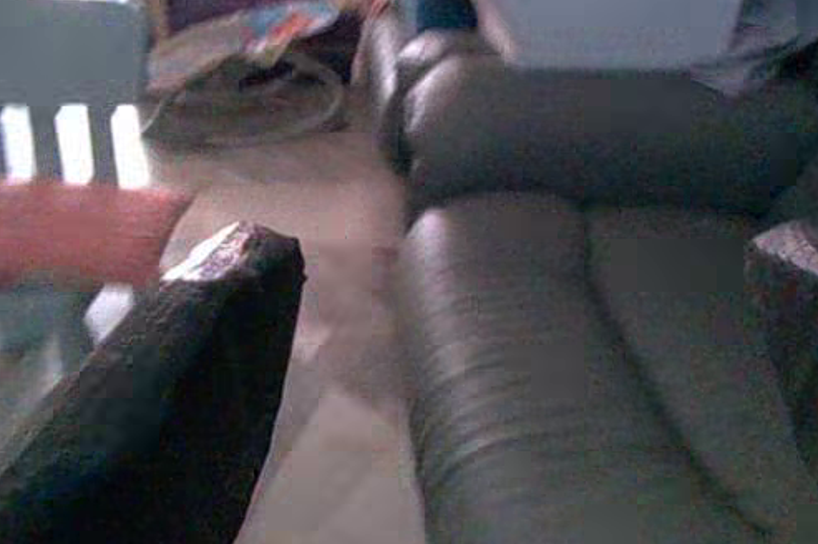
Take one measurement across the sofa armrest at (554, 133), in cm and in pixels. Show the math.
Physical size ≈ 55.4 cm
Endpoints: (403, 131), (816, 138)
Size in pixels = √((816 − 403)² + (138 − 131)²) = 413 px
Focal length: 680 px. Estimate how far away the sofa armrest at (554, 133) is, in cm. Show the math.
Distance = focal length × physical size ÷ size in pixels = 680 × 55.4 ÷ 413 = 91.2 cm
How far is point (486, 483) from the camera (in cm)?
49.3
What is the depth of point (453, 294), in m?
0.702
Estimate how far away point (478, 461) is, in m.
0.512
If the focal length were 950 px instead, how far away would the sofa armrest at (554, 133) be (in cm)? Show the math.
Distance = focal length × physical size ÷ size in pixels = 950 × 55.4 ÷ 413 = 127.4 cm
